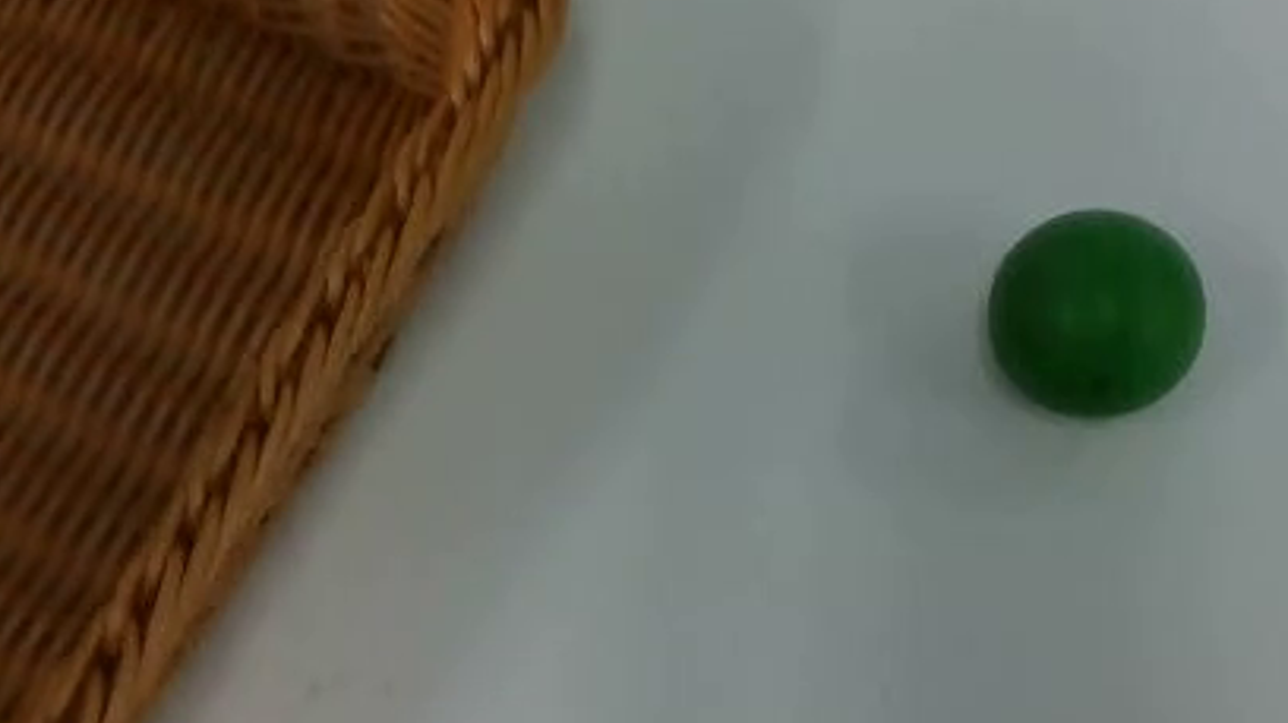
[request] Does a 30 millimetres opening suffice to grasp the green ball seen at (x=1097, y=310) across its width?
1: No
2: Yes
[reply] 1
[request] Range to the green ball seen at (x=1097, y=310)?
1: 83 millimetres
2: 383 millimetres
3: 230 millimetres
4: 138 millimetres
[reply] 2
